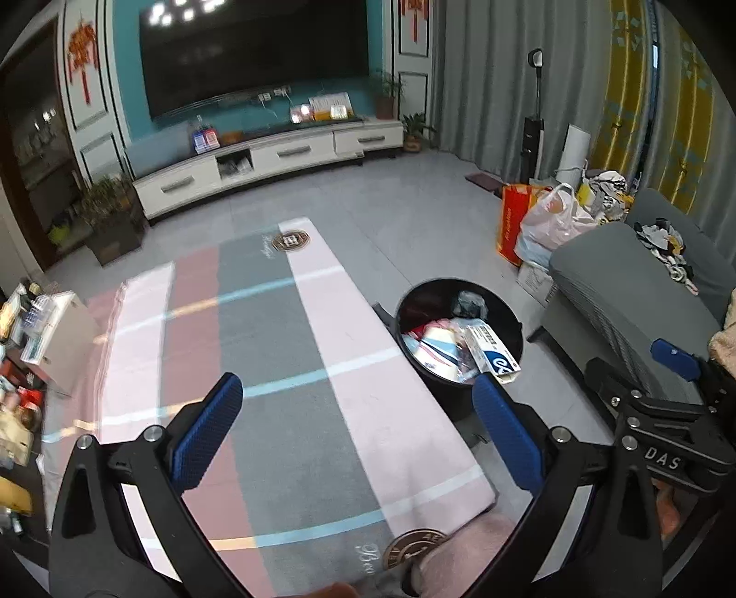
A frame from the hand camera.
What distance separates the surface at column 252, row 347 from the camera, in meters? 0.416
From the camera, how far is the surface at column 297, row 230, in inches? 25.2
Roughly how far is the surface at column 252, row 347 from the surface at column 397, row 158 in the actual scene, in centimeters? 219.8
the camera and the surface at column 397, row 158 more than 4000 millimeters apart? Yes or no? No.
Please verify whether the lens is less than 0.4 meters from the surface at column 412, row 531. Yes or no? Yes.
